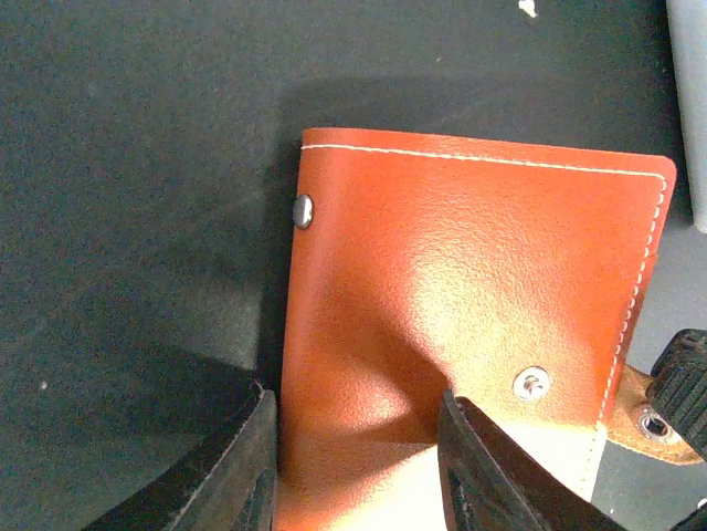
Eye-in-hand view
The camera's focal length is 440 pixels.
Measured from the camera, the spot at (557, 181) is 3.4 inches away.
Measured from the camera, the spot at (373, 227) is 3.3 inches away.
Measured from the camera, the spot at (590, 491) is 4.3 inches away.
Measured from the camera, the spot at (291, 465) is 3.6 inches away.
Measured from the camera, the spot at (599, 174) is 3.5 inches away.
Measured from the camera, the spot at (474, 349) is 3.7 inches away.
